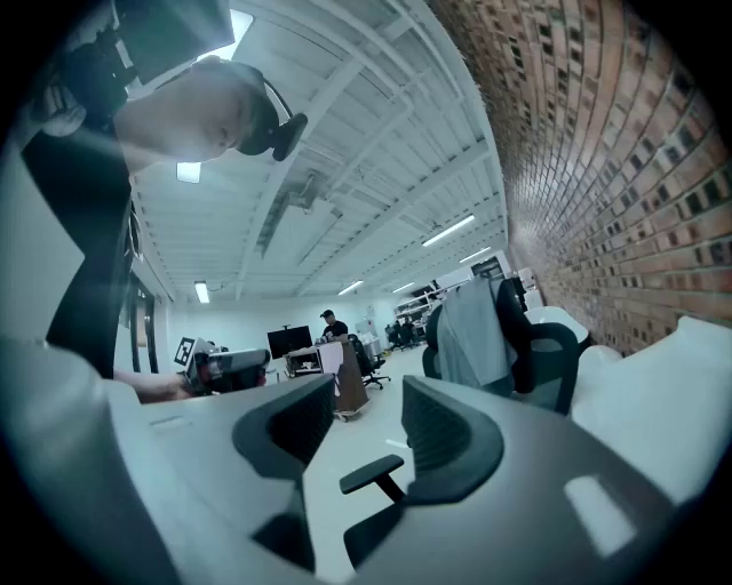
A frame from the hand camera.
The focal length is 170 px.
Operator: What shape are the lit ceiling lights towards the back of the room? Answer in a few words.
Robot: Long and narrow
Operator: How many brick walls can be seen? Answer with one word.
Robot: One
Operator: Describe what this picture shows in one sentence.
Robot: A wide fisheye view past two dark gripper fingers shows an office or workshop with a person in a cap close by on the left, another person further back, desks, office chairs and a brick wall on the right.
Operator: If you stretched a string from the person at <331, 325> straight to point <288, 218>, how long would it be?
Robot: 1.85 m
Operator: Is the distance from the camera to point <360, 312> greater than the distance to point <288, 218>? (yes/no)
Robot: yes
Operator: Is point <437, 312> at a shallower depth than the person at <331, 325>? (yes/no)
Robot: yes
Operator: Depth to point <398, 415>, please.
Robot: 1.83 m
